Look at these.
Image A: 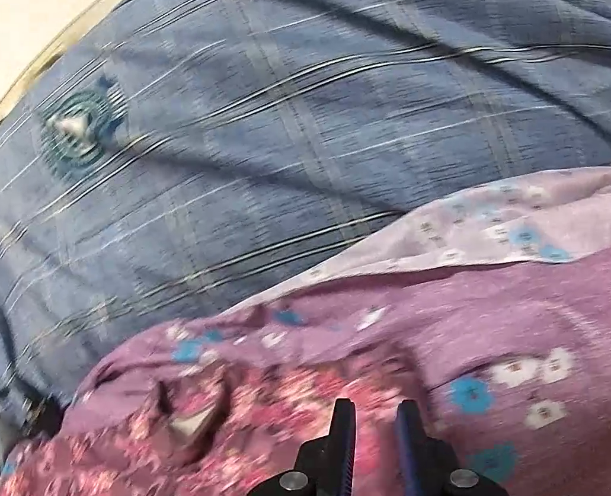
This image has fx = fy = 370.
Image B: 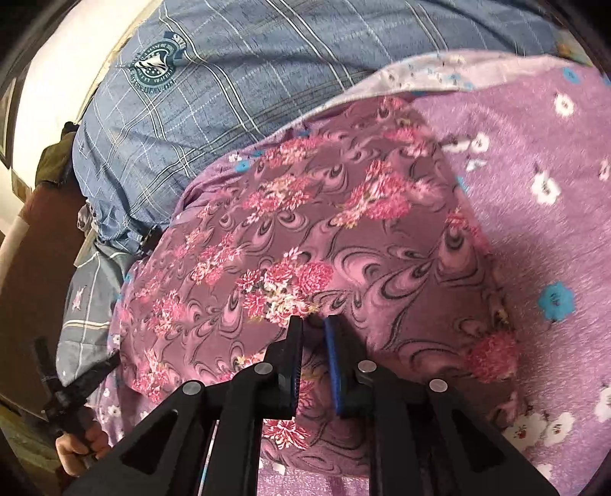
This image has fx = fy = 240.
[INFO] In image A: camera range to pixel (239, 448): 0.19 meters.
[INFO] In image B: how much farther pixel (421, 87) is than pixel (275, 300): 0.04 meters.
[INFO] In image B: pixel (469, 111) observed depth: 0.14 meters.
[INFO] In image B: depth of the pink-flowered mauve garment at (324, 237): 0.15 meters.
